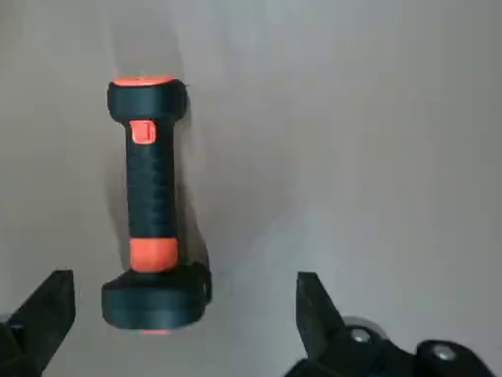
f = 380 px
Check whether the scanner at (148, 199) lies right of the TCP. nope
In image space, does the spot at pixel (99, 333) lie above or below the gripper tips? In the image, the spot at pixel (99, 333) is below the gripper tips.
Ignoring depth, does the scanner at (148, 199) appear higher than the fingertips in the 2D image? Yep.
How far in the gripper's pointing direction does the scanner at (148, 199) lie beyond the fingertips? It's 3.4 in.
